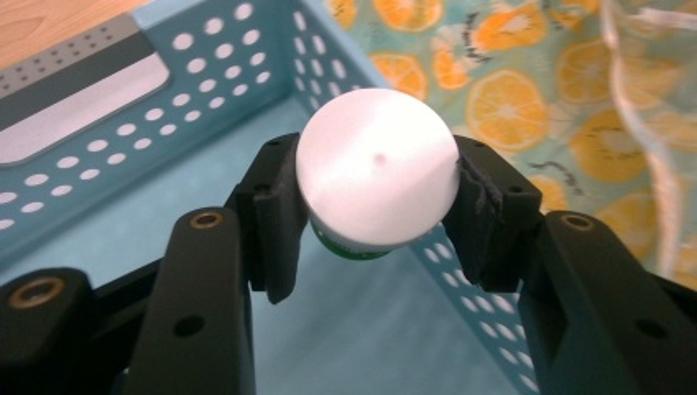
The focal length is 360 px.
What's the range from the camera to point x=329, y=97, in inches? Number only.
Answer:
7.1
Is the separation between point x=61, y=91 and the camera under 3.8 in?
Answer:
no
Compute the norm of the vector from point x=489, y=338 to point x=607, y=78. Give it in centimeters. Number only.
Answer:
16.4
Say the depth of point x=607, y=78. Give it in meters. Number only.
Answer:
0.207
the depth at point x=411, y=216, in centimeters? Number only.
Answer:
7.9
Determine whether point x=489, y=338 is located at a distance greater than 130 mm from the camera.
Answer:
yes
